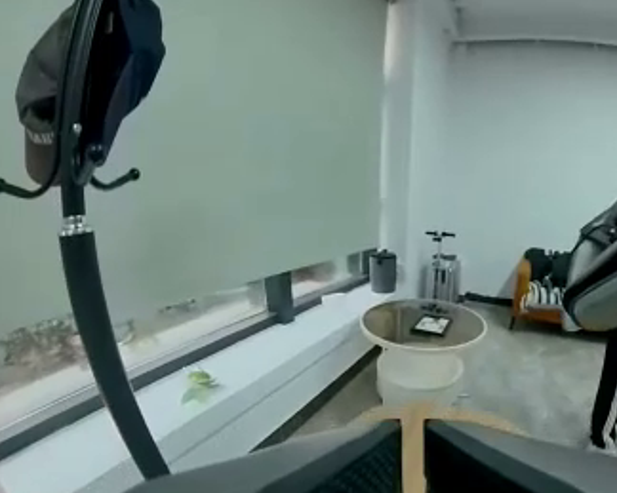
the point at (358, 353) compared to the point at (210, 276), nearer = point at (210, 276)
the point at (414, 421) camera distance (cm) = 60
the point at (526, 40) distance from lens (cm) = 197
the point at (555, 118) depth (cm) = 191
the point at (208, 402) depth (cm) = 90
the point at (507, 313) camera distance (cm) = 219
